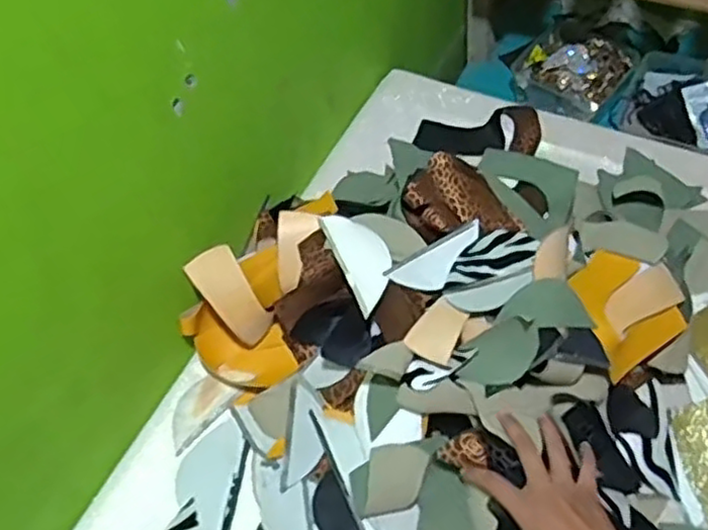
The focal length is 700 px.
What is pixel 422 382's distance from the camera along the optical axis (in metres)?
0.66

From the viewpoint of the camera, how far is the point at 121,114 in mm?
572

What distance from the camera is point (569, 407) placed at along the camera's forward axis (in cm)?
65.0

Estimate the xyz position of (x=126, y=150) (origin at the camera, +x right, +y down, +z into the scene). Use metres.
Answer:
(-0.184, -0.094, 0.590)

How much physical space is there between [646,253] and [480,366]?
23.2cm

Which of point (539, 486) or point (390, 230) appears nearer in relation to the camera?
point (539, 486)

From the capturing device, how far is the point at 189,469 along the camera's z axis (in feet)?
2.34

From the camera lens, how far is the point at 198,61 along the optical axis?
2.063ft

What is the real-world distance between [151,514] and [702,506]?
1.704 ft

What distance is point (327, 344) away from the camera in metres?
0.71

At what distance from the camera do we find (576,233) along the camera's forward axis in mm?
770

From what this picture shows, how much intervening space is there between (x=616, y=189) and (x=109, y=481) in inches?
25.22

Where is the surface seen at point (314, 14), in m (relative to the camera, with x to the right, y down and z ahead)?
(-0.042, -0.272, 0.763)

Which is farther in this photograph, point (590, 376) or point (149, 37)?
point (590, 376)

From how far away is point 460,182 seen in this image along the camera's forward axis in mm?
719

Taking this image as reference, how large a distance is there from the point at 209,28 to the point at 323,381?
0.36m

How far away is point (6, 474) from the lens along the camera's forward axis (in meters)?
0.60

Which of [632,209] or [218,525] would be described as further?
[632,209]

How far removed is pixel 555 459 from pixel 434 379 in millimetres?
129

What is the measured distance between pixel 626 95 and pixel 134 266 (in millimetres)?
771

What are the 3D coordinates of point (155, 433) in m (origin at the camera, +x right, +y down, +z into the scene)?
(-0.201, 0.172, 0.739)

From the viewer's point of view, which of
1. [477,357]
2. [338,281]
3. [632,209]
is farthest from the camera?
[632,209]

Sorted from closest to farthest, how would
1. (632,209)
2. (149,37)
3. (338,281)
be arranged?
(149,37)
(338,281)
(632,209)
